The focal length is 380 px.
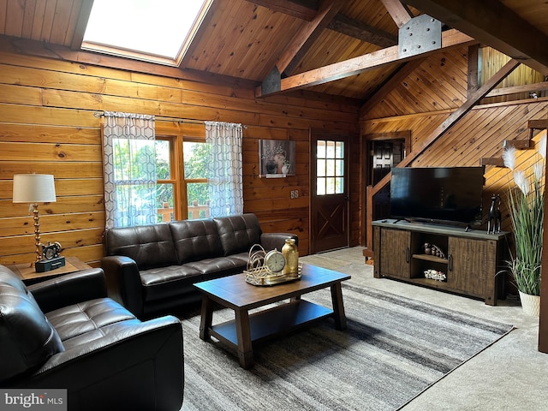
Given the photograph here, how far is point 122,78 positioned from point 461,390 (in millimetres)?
4313

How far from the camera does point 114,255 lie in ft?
12.2

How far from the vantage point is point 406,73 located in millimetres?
6234

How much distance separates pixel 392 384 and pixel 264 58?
13.9 feet

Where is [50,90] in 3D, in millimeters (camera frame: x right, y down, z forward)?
(-2263, -1164, 3795)

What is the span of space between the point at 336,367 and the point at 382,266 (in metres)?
2.45

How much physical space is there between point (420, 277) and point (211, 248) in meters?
2.62

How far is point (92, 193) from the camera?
4094 millimetres

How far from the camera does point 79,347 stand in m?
1.75

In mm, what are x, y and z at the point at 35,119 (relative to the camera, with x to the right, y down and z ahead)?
(-2361, -852, 3719)

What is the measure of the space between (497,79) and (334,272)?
2969 mm

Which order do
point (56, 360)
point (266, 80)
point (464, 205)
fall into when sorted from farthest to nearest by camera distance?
point (266, 80) > point (464, 205) > point (56, 360)

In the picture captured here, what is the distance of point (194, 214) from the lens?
194 inches

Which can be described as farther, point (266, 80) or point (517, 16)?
point (266, 80)

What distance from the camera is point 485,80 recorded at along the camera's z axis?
536cm

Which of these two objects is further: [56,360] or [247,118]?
[247,118]

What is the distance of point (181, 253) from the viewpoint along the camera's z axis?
4141mm

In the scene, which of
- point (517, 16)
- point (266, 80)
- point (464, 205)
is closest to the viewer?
point (517, 16)

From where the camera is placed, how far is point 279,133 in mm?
5766

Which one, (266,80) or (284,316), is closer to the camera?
(284,316)

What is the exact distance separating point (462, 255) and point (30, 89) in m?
4.78

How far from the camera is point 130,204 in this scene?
423 cm

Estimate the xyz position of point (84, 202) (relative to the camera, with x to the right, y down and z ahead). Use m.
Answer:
(-2.05, -0.03, 4.05)
